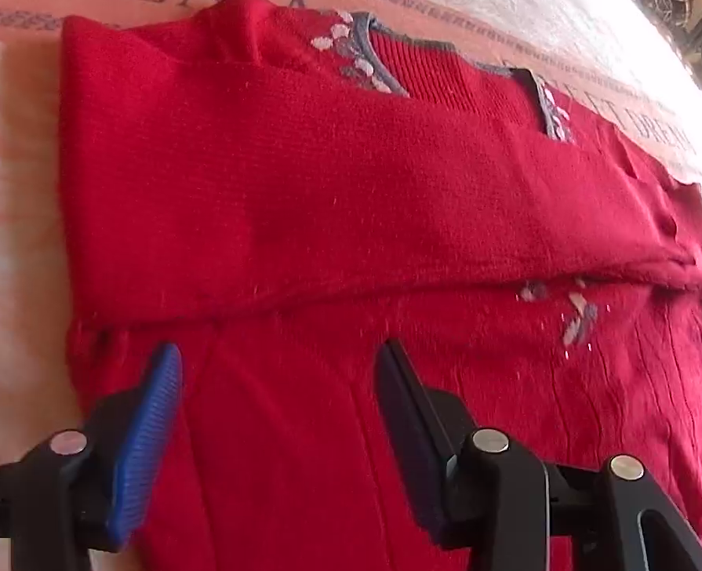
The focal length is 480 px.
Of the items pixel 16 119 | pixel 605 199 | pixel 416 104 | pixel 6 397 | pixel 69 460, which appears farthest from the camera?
pixel 605 199

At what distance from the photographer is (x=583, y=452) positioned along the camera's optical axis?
0.21 metres

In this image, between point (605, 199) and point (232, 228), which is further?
point (605, 199)

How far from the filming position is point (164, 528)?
124mm

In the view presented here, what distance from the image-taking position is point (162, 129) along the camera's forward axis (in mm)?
176

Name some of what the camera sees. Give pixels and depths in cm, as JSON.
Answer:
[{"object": "red sweater", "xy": [357, 194], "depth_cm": 20.6}]

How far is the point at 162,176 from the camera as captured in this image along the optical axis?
0.17 meters

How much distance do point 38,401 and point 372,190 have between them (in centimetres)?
15.7

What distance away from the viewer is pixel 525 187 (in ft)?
0.83

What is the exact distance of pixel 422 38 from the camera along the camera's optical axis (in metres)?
0.31

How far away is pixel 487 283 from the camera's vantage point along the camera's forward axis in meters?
0.22

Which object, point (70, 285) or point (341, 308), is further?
point (341, 308)

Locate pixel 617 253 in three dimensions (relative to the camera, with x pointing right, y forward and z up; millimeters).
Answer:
(167, 267, 14)

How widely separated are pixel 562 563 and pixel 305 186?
20.7 centimetres

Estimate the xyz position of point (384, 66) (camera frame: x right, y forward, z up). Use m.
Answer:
(0.023, 0.267, 0.130)

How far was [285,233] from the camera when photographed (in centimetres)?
18.7

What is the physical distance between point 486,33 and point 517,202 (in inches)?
8.59

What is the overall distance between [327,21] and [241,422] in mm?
232
